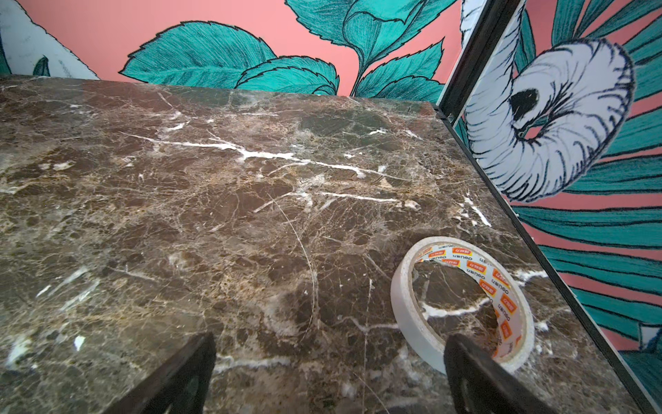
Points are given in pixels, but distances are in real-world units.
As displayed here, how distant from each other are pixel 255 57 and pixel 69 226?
311 millimetres

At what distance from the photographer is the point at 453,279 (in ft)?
0.636

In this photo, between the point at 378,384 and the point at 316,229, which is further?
the point at 316,229

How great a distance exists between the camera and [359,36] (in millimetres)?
354

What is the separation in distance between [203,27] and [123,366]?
391 millimetres

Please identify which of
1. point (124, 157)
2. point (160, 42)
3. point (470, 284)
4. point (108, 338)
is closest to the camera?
point (108, 338)

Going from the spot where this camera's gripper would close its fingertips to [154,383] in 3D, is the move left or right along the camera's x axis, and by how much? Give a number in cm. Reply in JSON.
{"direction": "left", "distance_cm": 4.9}

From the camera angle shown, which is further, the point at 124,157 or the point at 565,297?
the point at 124,157

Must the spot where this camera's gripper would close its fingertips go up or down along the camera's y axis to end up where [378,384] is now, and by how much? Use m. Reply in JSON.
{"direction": "down", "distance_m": 0.050}

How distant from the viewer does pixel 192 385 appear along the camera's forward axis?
8.0 cm

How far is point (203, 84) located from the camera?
1.252 feet

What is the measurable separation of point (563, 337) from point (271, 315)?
220 millimetres

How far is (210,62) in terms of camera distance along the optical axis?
363mm

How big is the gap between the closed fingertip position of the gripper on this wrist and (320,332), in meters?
0.072

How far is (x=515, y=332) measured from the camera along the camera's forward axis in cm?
15.5

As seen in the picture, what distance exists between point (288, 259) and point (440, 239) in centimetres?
12.5

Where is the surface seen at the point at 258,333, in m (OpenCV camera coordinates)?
(-0.047, 0.075, 0.157)

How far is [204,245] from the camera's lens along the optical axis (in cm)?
19.1

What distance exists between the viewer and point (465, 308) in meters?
0.179

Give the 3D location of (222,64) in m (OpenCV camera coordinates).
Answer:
(-0.166, -0.222, 0.365)

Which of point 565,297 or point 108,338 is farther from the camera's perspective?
point 565,297

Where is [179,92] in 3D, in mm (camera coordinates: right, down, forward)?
(-210, -162, 328)

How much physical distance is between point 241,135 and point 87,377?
23.7 centimetres

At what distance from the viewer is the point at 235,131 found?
0.287 meters

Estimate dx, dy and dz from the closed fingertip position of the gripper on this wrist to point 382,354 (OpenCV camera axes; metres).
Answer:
(0.038, 0.038, 0.062)

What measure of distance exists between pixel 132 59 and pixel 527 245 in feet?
1.844

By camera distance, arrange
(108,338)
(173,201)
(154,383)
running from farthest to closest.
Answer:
(173,201), (108,338), (154,383)
